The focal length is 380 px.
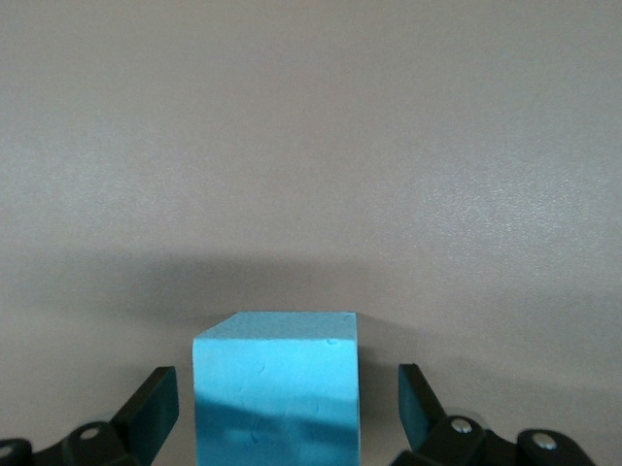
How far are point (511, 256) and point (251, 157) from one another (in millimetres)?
135

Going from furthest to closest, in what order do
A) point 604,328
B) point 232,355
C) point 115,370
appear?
point 115,370 > point 604,328 > point 232,355

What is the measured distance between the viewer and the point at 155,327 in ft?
0.641

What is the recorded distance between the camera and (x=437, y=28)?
18.3cm

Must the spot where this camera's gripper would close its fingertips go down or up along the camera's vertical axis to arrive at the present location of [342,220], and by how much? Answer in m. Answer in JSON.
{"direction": "up", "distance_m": 0.066}

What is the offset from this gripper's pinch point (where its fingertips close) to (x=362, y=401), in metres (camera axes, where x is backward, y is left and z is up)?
(-0.018, -0.034, -0.021)

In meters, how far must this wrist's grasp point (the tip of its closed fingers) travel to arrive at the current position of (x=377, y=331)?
0.047

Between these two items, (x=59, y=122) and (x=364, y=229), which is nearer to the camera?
(x=364, y=229)

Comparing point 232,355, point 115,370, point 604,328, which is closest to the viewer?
point 232,355

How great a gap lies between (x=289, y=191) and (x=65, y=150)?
128 millimetres

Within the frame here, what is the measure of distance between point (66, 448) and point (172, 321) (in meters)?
0.098

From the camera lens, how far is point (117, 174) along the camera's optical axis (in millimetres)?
201

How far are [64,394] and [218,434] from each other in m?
0.121

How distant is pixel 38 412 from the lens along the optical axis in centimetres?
20.1

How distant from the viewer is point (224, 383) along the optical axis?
0.133m

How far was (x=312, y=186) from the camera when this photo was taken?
188 mm

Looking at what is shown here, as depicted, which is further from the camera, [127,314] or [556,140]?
[127,314]

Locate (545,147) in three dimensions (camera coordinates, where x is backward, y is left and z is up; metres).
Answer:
(-0.175, -0.109, 0.041)

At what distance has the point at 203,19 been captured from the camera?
0.649 feet

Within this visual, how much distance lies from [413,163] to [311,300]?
3.29 inches

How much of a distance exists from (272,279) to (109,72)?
14.4 centimetres

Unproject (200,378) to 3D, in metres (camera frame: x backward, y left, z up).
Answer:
(-0.134, 0.040, -0.051)

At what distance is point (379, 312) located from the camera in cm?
18.2

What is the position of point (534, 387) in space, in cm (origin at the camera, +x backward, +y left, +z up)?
(-17.2, -10.2, -7.1)

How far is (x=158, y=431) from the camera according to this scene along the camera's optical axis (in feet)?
0.427

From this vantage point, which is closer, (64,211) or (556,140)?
(556,140)

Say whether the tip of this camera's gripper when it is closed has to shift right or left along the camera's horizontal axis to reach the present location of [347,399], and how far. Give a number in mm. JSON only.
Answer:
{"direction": "right", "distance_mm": 22}
